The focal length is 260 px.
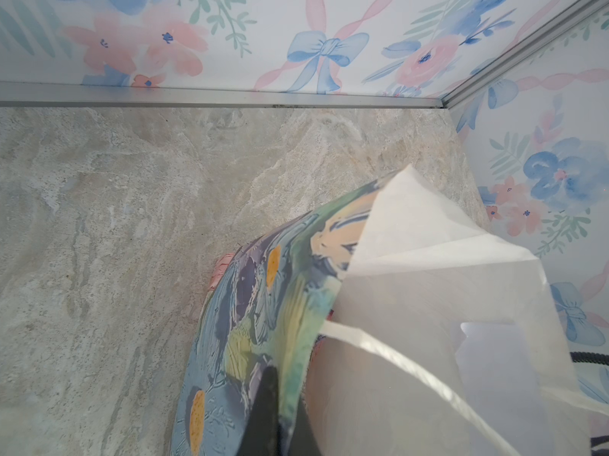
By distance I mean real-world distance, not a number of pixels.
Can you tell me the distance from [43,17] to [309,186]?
1.133 ft

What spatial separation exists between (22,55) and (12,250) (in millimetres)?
189

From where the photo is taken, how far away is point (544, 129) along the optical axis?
651 mm

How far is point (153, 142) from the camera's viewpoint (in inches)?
12.16

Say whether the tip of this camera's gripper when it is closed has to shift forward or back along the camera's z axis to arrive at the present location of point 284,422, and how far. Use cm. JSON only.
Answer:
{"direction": "back", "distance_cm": 2.5}

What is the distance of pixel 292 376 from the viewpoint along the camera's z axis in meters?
0.076

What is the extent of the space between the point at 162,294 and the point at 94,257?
0.077m

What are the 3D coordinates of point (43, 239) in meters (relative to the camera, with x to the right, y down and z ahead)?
(-0.261, 0.011, 0.232)

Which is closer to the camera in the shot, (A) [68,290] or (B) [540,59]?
(A) [68,290]

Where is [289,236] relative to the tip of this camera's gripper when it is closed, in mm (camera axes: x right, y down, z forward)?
(2, -49, 30)

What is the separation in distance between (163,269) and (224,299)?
144 millimetres

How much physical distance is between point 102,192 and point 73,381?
0.181 meters

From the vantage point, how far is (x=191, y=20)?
28.5cm

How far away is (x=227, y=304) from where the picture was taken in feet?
0.569

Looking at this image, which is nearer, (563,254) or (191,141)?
(191,141)

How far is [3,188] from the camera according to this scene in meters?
0.224

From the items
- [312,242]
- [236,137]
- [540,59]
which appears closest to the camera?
[312,242]

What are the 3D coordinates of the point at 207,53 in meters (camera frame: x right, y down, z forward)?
(-0.129, -0.214, 0.330)

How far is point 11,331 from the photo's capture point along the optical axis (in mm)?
205

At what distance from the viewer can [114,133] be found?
0.287 meters

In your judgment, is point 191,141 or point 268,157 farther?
point 268,157

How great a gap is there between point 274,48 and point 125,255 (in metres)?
0.328

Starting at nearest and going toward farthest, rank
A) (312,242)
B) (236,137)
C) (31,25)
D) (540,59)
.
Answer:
(312,242), (31,25), (236,137), (540,59)

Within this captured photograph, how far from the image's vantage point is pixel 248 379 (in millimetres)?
115

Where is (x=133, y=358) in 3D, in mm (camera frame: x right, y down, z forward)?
(-180, 128, 249)

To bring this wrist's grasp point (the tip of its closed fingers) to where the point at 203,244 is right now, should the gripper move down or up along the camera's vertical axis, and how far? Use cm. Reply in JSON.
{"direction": "up", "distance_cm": 3.3}

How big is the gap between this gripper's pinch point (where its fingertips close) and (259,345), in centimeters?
2.1
